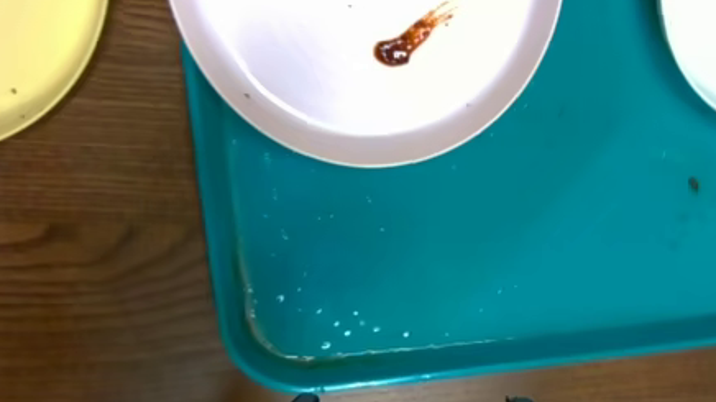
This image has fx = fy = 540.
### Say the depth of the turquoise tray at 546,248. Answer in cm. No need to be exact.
31

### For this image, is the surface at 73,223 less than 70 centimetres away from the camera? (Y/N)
Y

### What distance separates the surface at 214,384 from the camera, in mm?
317

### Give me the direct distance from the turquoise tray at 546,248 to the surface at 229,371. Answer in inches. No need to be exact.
8

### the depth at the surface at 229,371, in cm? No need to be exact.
32

